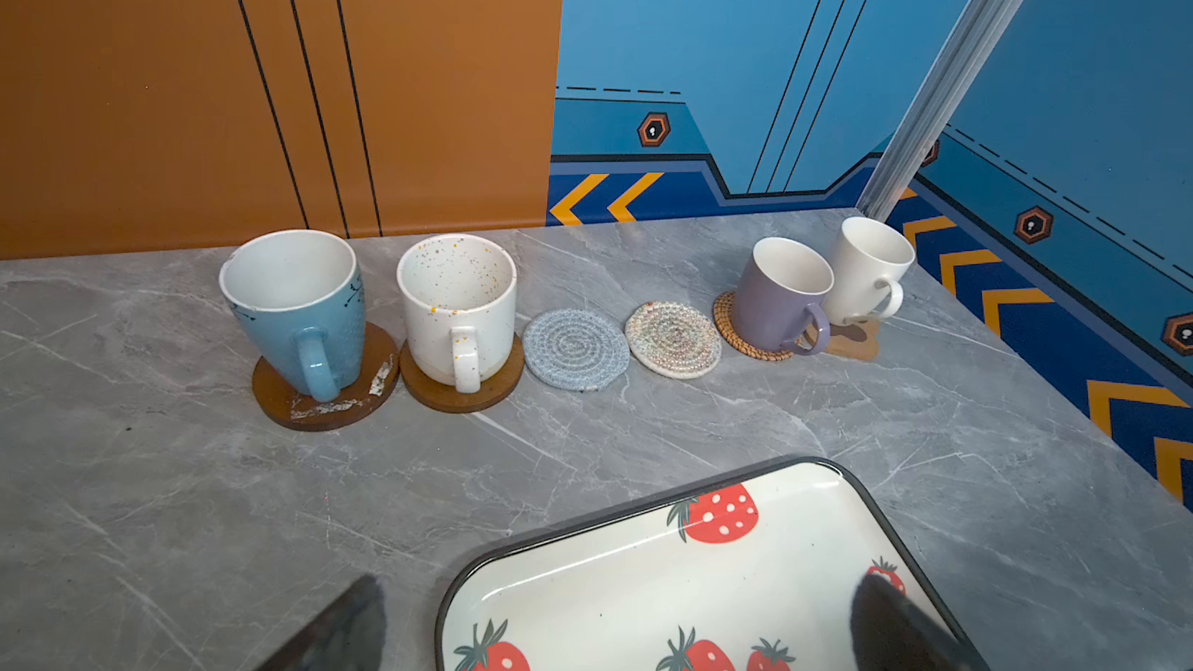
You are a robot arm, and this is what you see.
Q1. Estimate the bare grey woven coaster at x=672, y=336's real width, not how big it looks in the image. (in millimetres) A rough figure will do.
A1. 103

Q2. Say which is more distant from the camera: the speckled white mug at x=459, y=274 or the light blue mug at x=291, y=274.
A2. speckled white mug

Q3. If you measured straight from the plain brown disc coaster at x=434, y=394 to the bare grey woven coaster at x=672, y=336 with a ruler, what would you get in millimetres? A rough figure will do.
A3. 245

